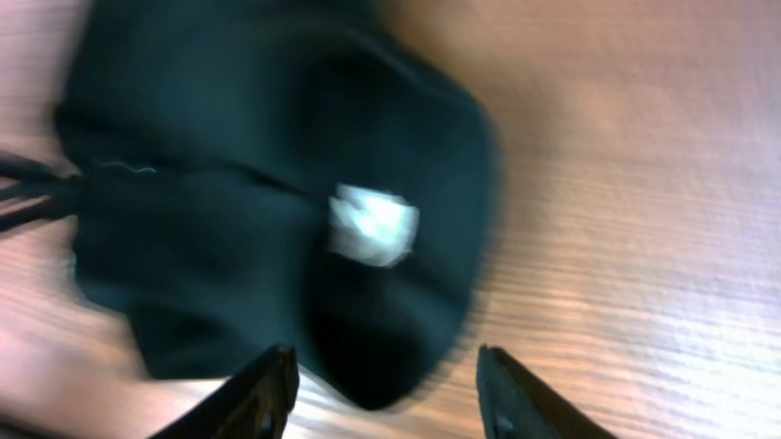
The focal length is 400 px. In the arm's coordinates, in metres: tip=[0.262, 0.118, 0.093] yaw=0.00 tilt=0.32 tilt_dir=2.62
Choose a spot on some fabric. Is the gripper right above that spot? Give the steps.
Fabric: at (245, 104)
Going straight down, the gripper lands at: (445, 238)
Offset right in the picture ≈ -0.102 m
Offset up in the picture ≈ 0.061 m
Picture right, in the arm's axes = (cos(yaw), sin(yaw)) = (cos(0.00), sin(0.00)) = (1.000, 0.000)
Picture up, in the arm's axes = (-sin(yaw), cos(yaw)) = (0.000, 1.000)
Move = offset right × picture right + offset up × picture up = -0.102 × (1.000, 0.000) + 0.061 × (0.000, 1.000) = (-0.102, 0.061) m
Goal = tip + move = (0.262, 0.118) + (-0.102, 0.061) = (0.160, 0.179) m
Length of the move = √((-0.102)² + 0.061²) = 0.119 m
Lined up (within 0.02 m)? 0.119 ≥ 0.02, so no
